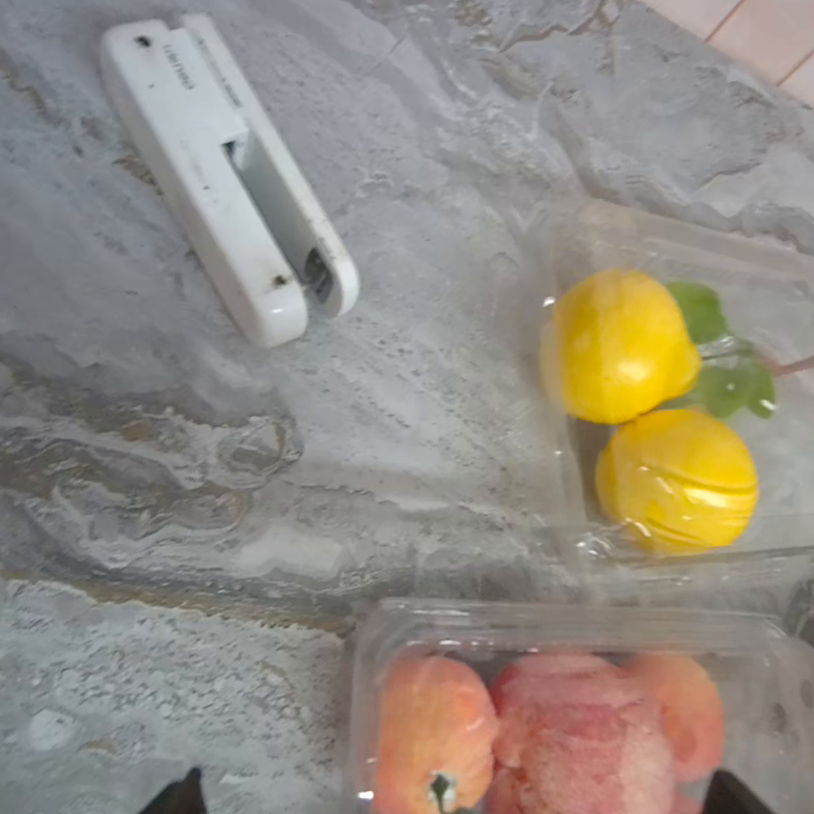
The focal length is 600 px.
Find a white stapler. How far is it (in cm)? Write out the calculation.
Pixel: (248, 211)
Edge pixels: (169, 205), (280, 139)
Apparent size = sqrt((280 - 169)^2 + (205 - 139)^2) = 129 px
Physical size ≈ 4.3 cm
Depth = focal length * physical size / apparent size = 600 * 4.3 / 129 = 20.0 cm
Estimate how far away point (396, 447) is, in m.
0.231
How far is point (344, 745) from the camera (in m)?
0.200
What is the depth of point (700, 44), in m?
0.391
